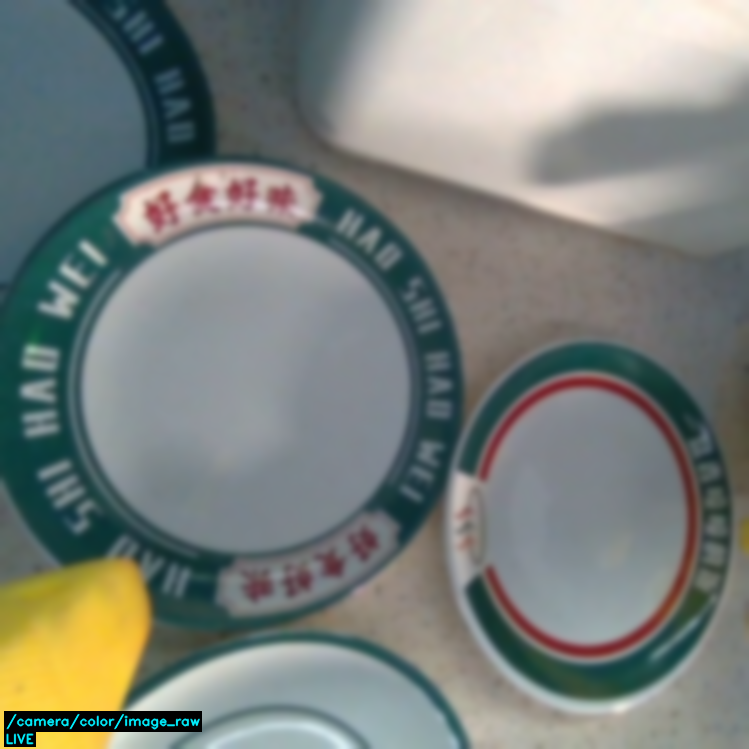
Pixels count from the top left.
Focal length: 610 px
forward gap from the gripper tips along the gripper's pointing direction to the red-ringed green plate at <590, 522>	182 millimeters
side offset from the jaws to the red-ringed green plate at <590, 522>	76 millimeters to the right
